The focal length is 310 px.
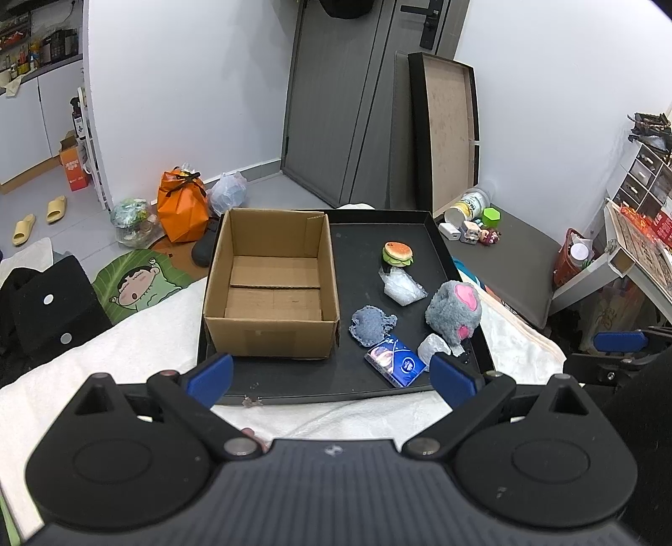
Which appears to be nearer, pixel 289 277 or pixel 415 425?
pixel 415 425

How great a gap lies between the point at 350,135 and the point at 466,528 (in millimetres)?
1358

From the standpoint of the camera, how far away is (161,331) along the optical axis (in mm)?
395

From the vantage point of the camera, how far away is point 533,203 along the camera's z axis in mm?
804

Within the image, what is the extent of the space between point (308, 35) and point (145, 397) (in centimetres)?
151.2

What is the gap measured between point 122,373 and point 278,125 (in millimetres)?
1429

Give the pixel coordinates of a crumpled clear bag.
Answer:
[402, 287]

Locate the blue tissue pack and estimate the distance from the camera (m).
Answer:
(394,362), 0.403 m

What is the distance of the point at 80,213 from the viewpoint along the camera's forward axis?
3.864ft

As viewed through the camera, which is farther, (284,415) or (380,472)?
(284,415)

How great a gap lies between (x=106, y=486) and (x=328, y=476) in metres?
0.044

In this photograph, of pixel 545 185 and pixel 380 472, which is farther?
pixel 545 185

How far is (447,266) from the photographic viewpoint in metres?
0.545

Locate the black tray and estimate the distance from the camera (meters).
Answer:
(420, 391), 0.394 meters

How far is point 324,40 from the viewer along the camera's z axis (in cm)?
104.6

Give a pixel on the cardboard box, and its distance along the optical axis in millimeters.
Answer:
(271,289), 473 millimeters

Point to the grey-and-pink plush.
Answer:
(454,312)

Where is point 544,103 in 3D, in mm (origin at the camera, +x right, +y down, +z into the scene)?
(603, -502, 627)

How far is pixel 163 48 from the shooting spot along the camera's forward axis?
78.3 cm

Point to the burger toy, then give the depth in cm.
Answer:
[397, 253], 51.4 cm

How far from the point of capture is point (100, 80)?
0.687m

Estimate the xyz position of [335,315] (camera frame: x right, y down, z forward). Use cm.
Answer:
(0.4, 4.1, 36.0)

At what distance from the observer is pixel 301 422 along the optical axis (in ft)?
1.165
